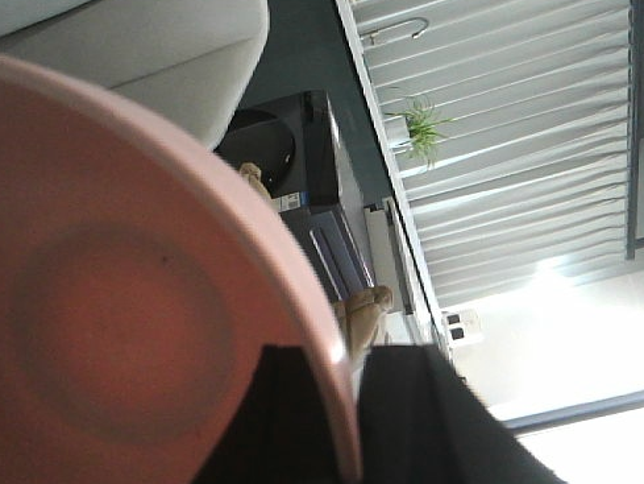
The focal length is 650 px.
| viewer distance to the spot at (244, 232) | 9 cm |
| sensor-to-spot at (127, 313) distance | 16 cm |
| camera range to the spot at (150, 77) | 101 cm |
